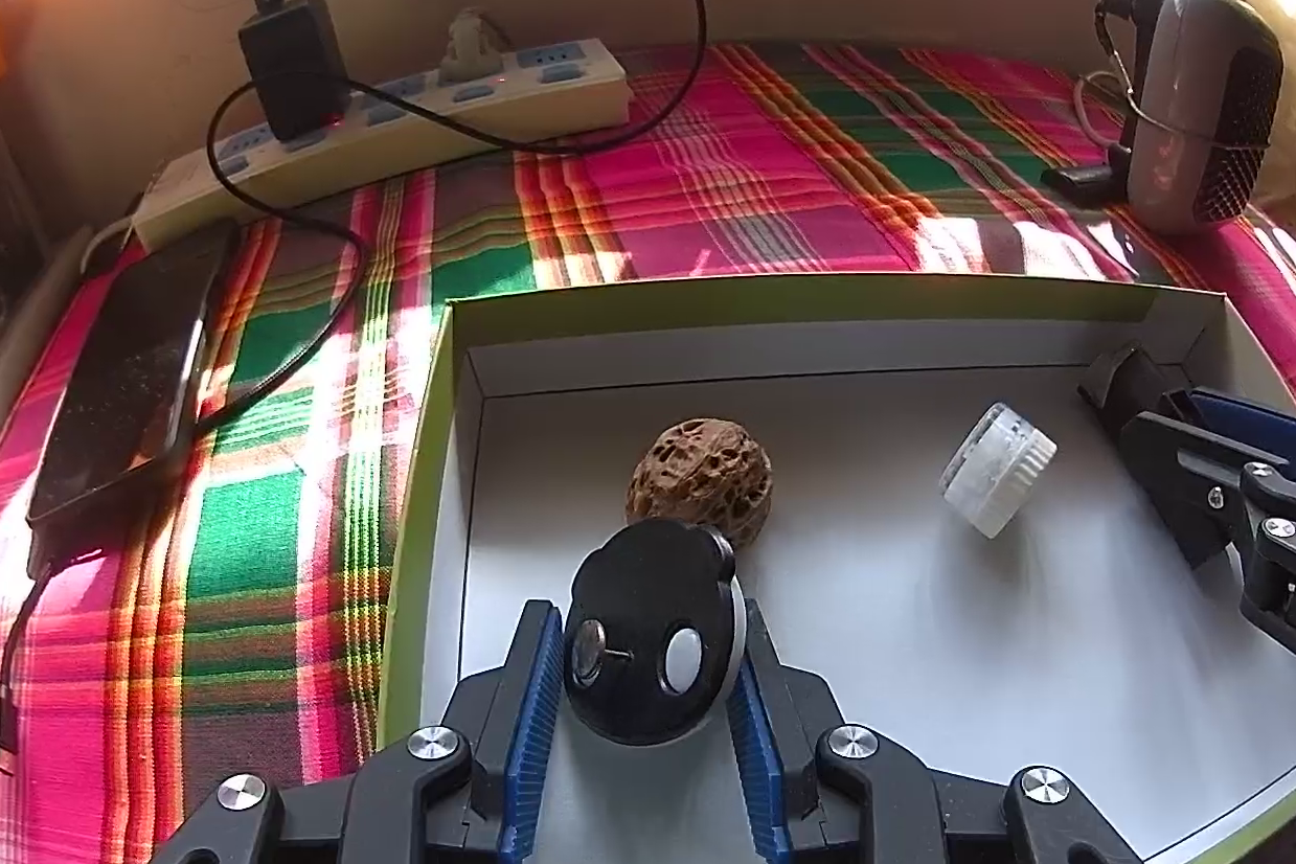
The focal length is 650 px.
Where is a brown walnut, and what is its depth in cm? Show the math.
Location: (700, 477)
Edges: (639, 462), (771, 494)
Size in the image = √((771 - 639)² + (494 - 462)²) = 136 px
Real size ≈ 2.8 cm
Distance from the camera = focal length × real size / size in the image = 650 × 2.8 / 136 = 13.4 cm
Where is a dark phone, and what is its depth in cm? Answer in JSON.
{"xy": [127, 393], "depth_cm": 17.1}
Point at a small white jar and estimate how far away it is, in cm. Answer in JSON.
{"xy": [998, 469], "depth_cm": 12.2}
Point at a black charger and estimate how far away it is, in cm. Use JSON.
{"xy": [293, 59], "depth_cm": 22.4}
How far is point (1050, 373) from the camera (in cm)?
16.7
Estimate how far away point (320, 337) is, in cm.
19.3
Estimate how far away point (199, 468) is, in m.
0.17
